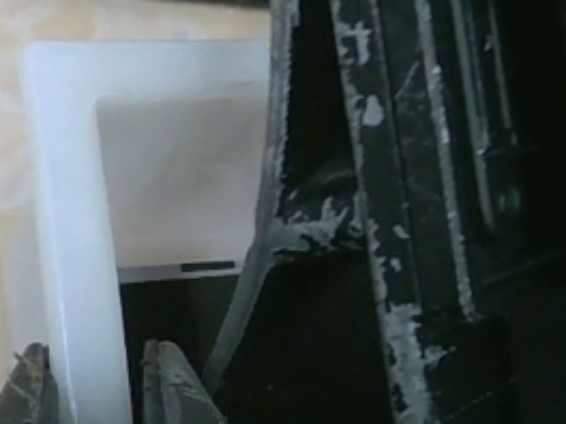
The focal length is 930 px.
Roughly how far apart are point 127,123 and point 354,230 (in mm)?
47

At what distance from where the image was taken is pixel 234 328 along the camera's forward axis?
5.21 inches

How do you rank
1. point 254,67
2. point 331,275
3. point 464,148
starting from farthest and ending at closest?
point 254,67, point 331,275, point 464,148

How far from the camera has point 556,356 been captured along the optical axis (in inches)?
4.71

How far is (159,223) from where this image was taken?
0.590 ft

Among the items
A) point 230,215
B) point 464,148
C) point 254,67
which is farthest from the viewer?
point 230,215

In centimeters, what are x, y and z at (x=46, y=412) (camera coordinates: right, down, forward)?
(-2.9, 2.5, 11.1)

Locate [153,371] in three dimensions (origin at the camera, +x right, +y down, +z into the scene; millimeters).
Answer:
(-19, 23, 134)

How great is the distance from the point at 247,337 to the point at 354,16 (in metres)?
0.050

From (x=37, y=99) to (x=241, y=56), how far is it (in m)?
0.035

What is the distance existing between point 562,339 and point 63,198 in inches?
2.66

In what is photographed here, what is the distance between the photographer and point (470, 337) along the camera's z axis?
10.7 cm

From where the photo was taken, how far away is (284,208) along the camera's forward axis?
116mm

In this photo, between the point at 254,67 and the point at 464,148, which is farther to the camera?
the point at 254,67

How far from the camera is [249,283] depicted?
12.7cm

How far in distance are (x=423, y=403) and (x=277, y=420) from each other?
38 millimetres

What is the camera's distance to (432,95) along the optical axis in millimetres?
96

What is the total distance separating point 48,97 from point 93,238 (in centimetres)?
2.2

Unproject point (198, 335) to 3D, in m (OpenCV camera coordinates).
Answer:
(-0.017, 0.025, 0.186)

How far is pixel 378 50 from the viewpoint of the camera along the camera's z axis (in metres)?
0.099

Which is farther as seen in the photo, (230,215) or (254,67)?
(230,215)

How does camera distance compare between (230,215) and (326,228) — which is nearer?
(326,228)

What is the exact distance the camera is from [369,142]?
0.330 feet
